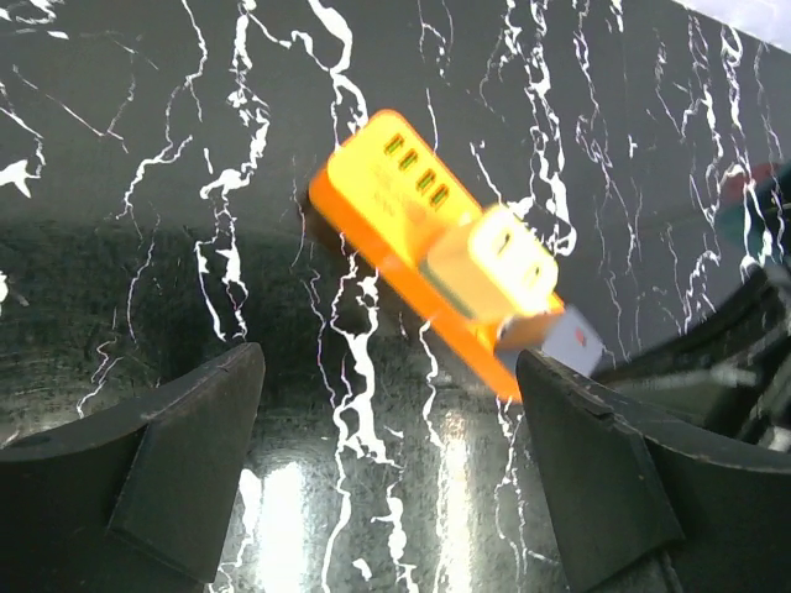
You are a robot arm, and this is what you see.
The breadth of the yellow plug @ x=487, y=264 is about 5 cm.
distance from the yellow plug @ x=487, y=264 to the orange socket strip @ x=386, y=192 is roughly 6 cm
